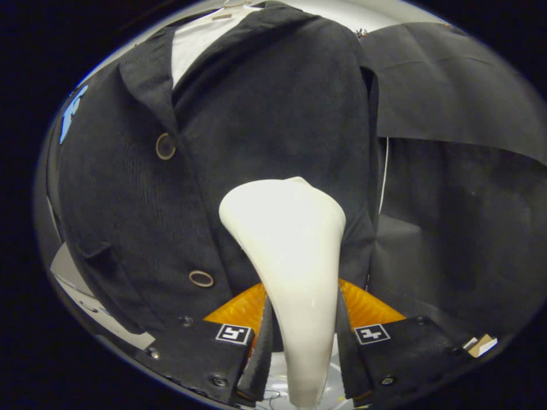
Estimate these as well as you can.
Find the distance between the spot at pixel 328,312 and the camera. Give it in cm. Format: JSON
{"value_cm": 9.0}
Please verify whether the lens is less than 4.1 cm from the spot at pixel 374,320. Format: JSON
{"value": false}
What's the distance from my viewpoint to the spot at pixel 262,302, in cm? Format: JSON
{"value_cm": 10.4}
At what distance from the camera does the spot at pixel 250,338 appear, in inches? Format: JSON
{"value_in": 2.4}
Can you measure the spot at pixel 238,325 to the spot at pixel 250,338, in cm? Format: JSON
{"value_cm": 1.7}
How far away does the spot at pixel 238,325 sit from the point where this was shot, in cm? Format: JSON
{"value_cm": 7.6}
